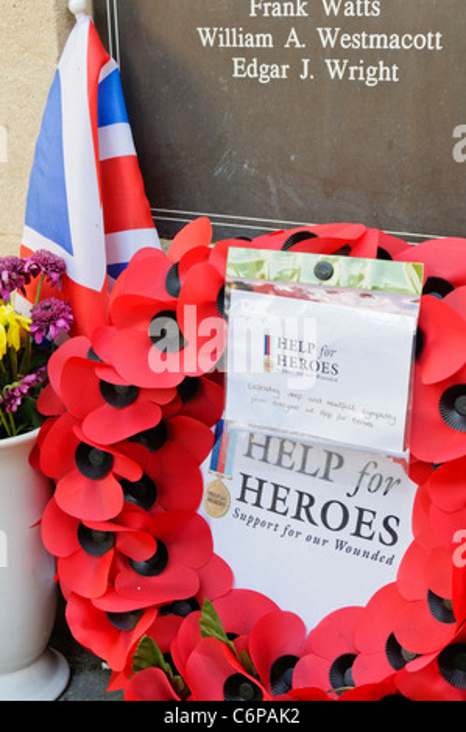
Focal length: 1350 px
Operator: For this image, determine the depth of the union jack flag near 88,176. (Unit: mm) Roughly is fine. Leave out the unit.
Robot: 1101
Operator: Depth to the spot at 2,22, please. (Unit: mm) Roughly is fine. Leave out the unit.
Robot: 1182
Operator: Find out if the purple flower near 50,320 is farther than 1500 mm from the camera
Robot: No
